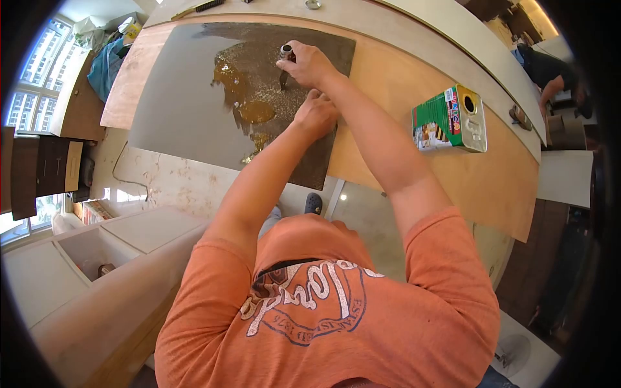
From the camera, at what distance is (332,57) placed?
19.26 inches

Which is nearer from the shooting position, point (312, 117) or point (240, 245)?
point (240, 245)

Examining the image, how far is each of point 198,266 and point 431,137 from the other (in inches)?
22.88

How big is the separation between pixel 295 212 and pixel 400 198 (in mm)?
1013

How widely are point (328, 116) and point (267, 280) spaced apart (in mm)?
334

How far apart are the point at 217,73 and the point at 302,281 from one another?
59.4 cm

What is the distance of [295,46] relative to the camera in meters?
0.292

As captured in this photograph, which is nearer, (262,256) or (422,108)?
(262,256)

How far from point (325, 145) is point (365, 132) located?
0.230 meters

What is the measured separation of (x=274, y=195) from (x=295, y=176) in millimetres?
219

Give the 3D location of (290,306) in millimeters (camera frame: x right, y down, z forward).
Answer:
(-16, 133, 214)

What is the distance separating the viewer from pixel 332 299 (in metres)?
0.250

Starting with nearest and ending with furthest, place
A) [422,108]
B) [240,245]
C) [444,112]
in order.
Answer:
[240,245]
[444,112]
[422,108]

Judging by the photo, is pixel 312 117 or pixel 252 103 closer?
pixel 312 117

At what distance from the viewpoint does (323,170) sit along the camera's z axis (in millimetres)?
518

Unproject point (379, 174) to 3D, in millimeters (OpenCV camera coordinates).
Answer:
(114, -32, 284)

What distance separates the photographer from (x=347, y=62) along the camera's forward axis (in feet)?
1.615

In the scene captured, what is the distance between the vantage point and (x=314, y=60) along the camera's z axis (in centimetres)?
28.6

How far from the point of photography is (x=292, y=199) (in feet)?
4.311

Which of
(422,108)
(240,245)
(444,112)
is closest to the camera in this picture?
(240,245)

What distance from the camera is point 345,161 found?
22.52 inches

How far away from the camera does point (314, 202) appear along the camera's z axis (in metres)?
1.271

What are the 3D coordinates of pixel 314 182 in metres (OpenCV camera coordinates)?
(0.029, -0.034, 0.525)
